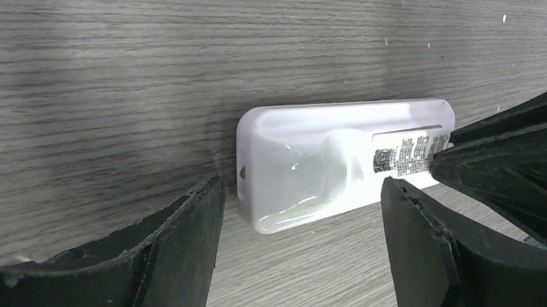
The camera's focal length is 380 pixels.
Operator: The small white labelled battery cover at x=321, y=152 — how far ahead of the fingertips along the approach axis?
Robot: 1.2 cm
